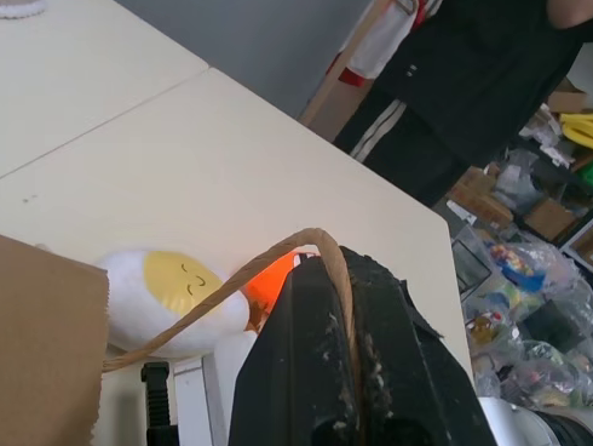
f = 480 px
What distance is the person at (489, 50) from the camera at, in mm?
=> I'd estimate 900 mm.
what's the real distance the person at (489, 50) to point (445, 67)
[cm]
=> Just about 8.3 cm.
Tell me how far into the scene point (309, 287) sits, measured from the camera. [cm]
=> Somewhere near 7.5 cm.
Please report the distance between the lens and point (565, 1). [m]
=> 0.852 m or so.
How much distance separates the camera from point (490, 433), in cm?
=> It's 6.0 cm away.
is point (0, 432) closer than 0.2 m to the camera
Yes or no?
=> yes
